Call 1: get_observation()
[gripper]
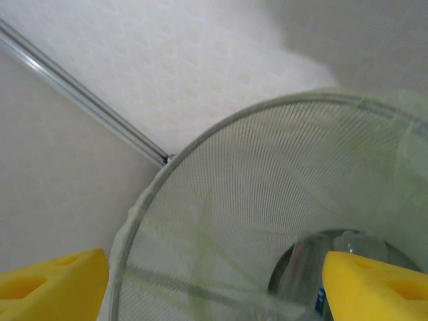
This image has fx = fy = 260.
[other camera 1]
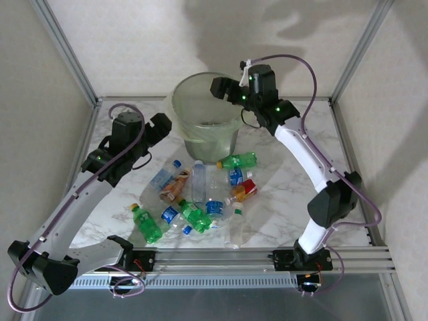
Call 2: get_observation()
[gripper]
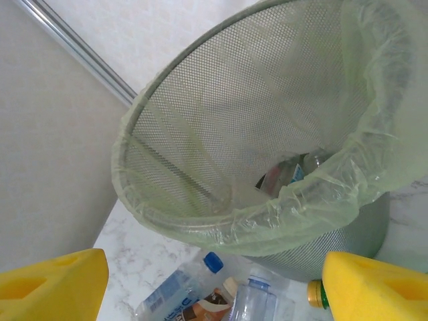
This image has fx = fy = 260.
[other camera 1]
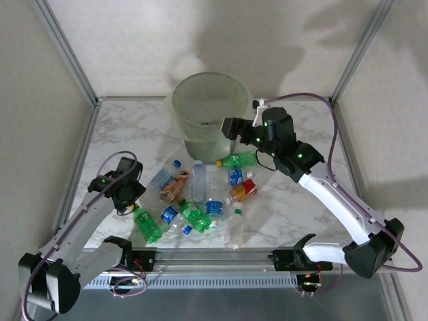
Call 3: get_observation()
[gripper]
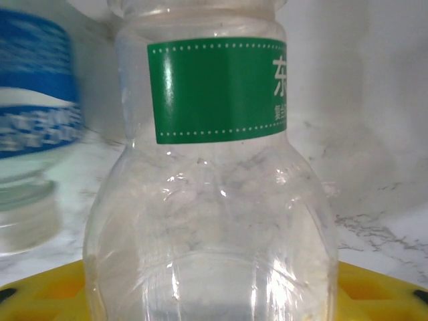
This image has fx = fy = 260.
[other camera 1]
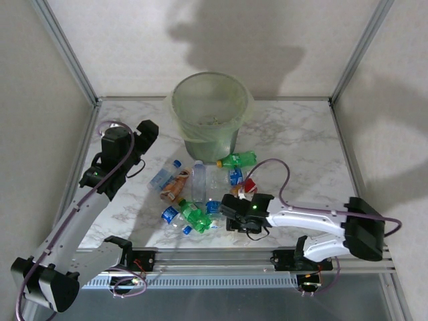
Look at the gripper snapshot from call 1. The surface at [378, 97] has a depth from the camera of 170mm.
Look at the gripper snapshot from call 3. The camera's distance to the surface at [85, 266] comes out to 76mm.
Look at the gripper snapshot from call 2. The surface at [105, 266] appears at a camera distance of 94mm.
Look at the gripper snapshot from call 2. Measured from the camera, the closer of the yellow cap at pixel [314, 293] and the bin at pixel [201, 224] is the bin.
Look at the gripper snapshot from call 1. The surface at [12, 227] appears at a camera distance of 569mm.
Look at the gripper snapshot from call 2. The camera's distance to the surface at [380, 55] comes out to 157mm.
